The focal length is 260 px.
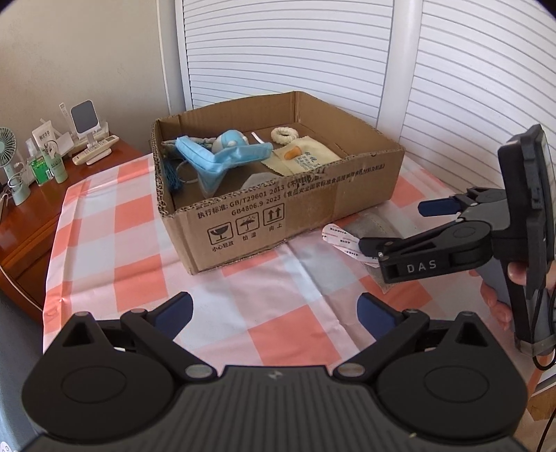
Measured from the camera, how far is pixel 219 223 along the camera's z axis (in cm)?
20.3

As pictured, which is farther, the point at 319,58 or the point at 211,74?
the point at 211,74

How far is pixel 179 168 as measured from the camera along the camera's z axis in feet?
1.037

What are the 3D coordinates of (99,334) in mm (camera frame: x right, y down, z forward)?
(-60, 35, 69)

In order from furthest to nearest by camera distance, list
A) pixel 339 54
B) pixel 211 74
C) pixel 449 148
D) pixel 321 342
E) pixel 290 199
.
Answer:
1. pixel 211 74
2. pixel 339 54
3. pixel 449 148
4. pixel 290 199
5. pixel 321 342

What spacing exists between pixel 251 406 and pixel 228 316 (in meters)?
0.167

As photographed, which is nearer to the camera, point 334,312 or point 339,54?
point 334,312

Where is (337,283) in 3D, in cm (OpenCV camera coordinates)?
(5.7, 4.5, 22.9)

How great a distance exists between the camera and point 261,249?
9.82 inches

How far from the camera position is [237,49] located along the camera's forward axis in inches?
23.51

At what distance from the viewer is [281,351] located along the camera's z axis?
0.615ft

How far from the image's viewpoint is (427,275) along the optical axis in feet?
0.501

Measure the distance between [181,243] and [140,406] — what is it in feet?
0.534

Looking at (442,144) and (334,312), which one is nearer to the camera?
(334,312)

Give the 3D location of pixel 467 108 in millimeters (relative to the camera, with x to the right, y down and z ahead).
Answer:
(325, -211, 307)

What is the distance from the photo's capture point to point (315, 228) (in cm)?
27.2

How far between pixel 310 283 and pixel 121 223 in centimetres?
24.0

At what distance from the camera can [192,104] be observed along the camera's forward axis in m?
0.879

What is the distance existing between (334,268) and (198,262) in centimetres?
12.6

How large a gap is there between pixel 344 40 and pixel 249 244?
0.474 meters

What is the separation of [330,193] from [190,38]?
0.838 meters

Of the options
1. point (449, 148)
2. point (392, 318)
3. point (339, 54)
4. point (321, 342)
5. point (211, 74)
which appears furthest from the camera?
point (211, 74)

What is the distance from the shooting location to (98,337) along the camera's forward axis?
0.221ft
